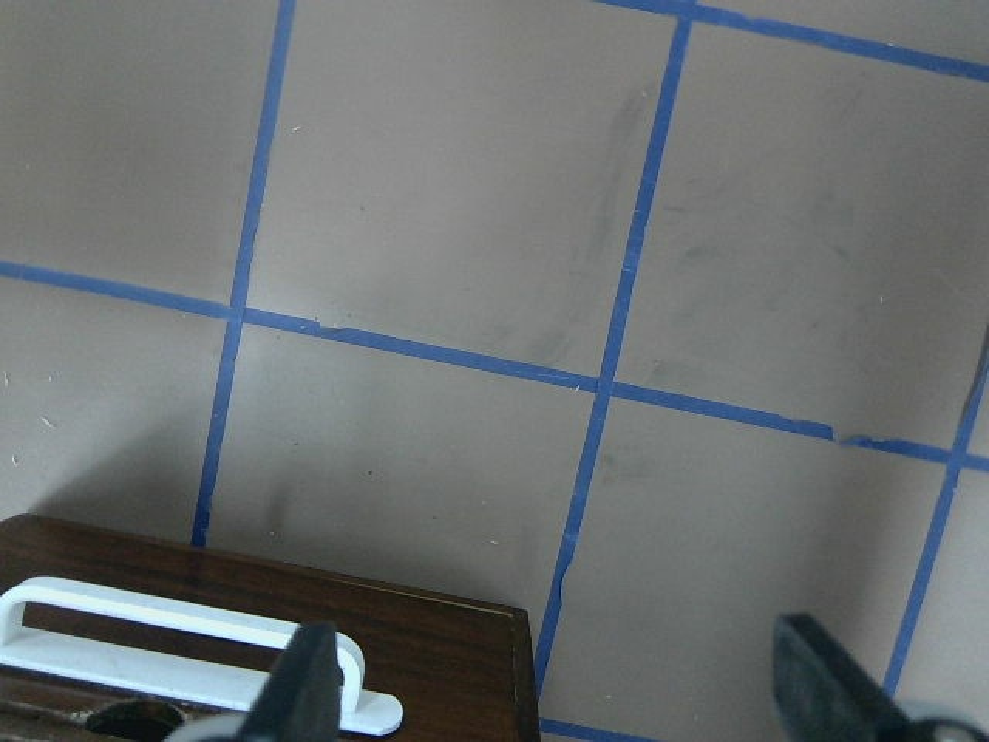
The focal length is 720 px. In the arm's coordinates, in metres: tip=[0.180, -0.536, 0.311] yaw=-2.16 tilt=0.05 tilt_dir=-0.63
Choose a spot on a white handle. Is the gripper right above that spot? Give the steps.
White handle: pixel (224, 687)
Spot straight below the gripper: (520, 436)
Offset right in the picture ~ -0.138 m
Offset up in the picture ~ -0.087 m
Picture right, in the arm's axes = (cos(yaw), sin(yaw)) = (cos(-2.16), sin(-2.16)) = (-0.556, -0.831)
Picture up, in the arm's axes = (-sin(yaw), cos(yaw)) = (0.831, -0.556)
Move = offset right * picture right + offset up * picture up = -0.138 * (-0.556, -0.831) + (-0.087) * (0.831, -0.556) = (0.004, 0.163) m
Goal = tip + move = (0.180, -0.536) + (0.004, 0.163) = (0.184, -0.373) m
Length of the move = sqrt(0.004**2 + 0.163**2) = 0.163 m
Lined up (within 0.02 m)? 0.163 >= 0.02, so no
